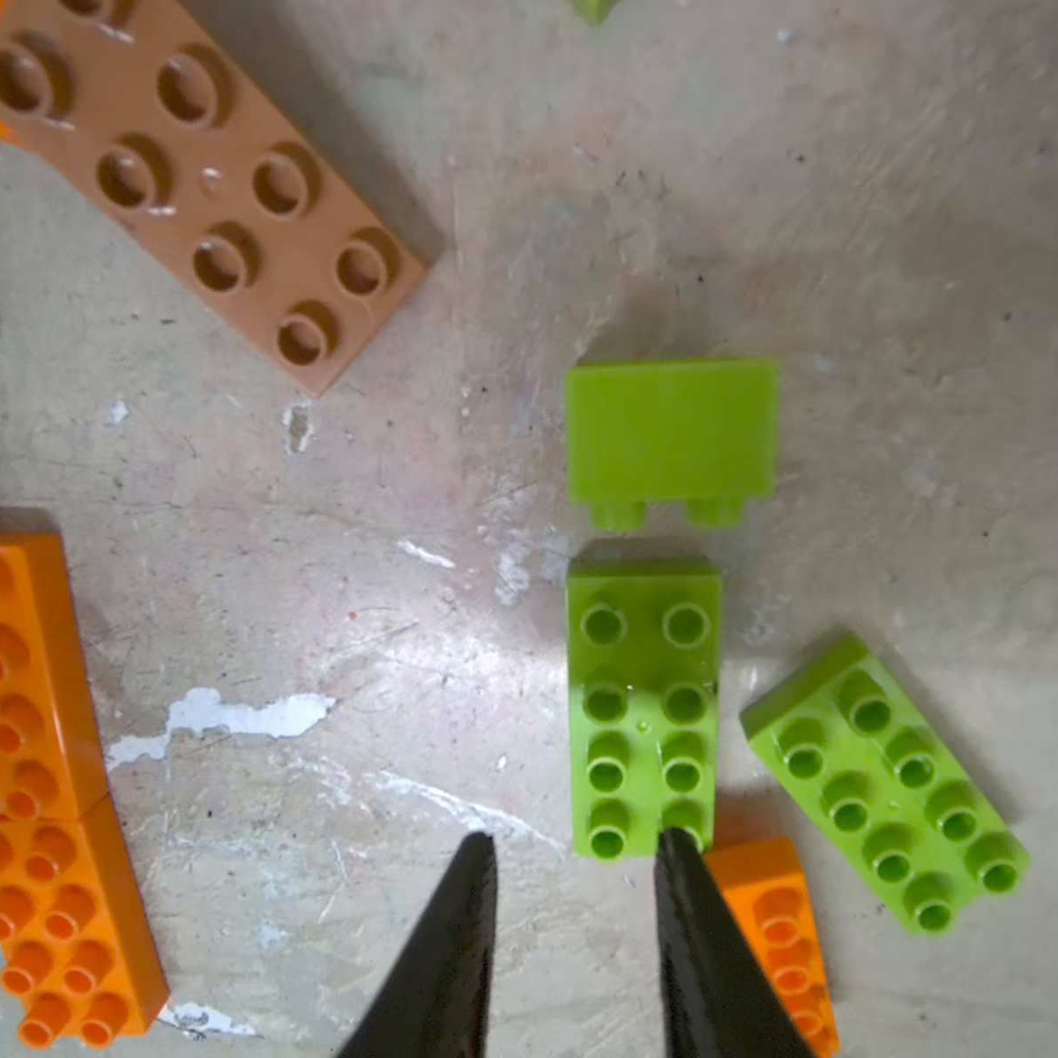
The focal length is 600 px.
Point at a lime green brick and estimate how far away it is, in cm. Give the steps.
Pixel: (841, 736)
Endpoints: (794, 675), (970, 902)
Apparent size = √((970 − 794)² + (902 − 675)²) = 287 px
Real size ≈ 6.4 cm
Distance = focal length × real size / apparent size = 600 × 6.4 / 287 = 13.4 cm
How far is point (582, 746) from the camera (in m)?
0.129
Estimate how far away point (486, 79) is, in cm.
10.6
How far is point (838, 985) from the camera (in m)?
0.156
